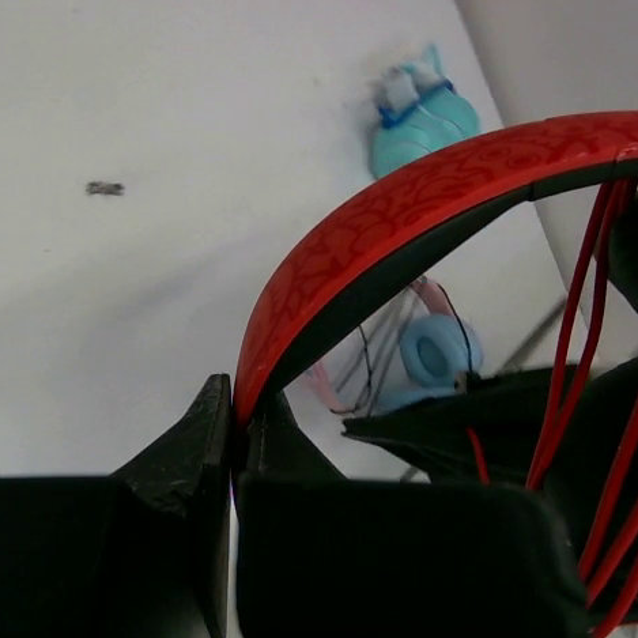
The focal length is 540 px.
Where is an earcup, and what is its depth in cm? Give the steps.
Location: (437, 353)
Opposite edges: (400, 350), (482, 350)
Apparent size = 482 − 400 = 82 px
Real size ≈ 8.1 cm
Distance = focal length × real size / apparent size = 540 × 8.1 / 82 = 53.3 cm
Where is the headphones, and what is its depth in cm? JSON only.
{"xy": [427, 207], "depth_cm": 9.3}
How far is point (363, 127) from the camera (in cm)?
57.9
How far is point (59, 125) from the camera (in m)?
0.40
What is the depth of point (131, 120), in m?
0.44
